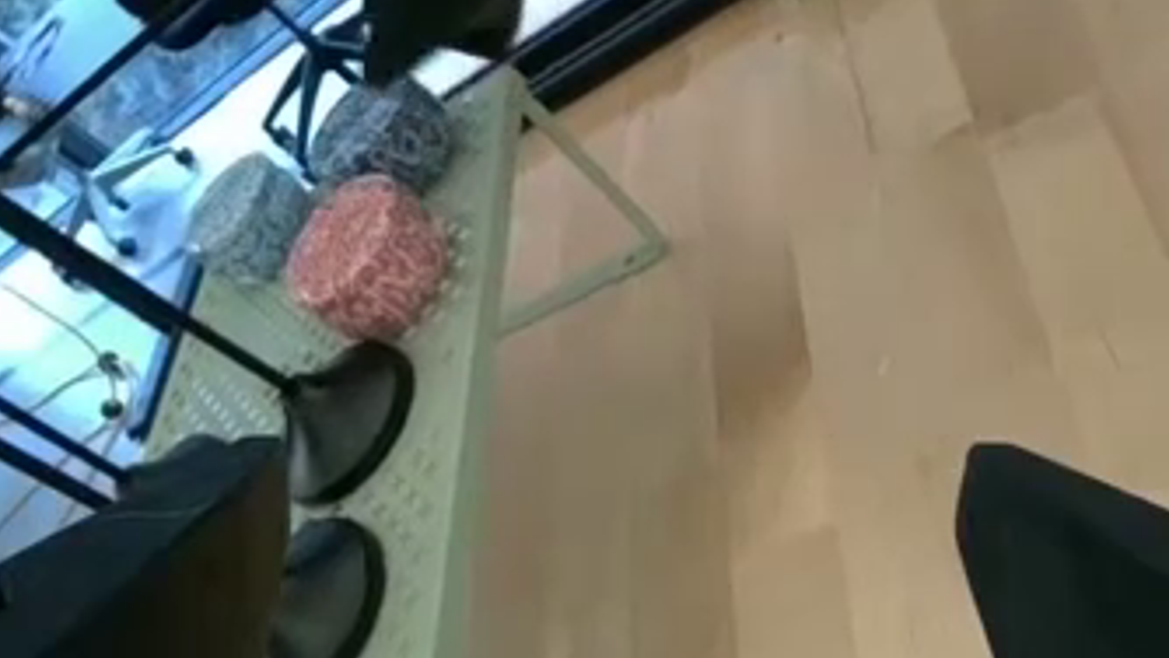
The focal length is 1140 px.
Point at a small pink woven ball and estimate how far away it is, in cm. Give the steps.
Location: (369, 264)
Endpoints: (327, 324), (414, 193)
Span in the image = sqrt((414 - 327)**2 + (324 - 193)**2) = 157 px
Real span ~ 6.1 cm
Depth = focal length * real span / span in the image = 1140 * 6.1 / 157 = 44.3 cm
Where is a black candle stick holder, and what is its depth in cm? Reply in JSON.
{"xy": [344, 404], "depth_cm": 42.2}
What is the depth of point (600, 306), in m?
0.606
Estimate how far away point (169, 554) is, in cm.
8.0
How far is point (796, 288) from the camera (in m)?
0.518
